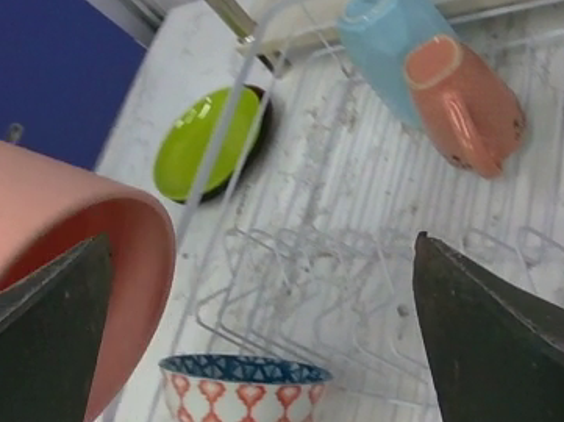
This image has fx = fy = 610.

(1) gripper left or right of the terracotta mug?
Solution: left
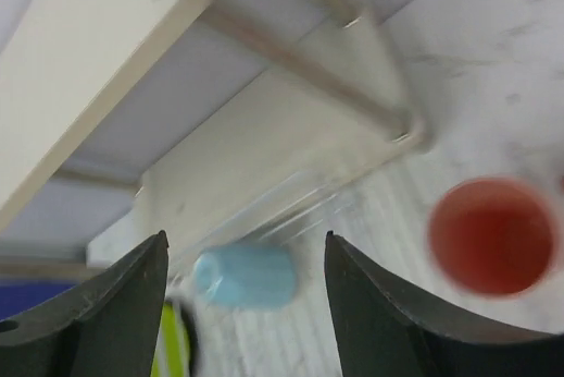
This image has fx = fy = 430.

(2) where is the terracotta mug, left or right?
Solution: right
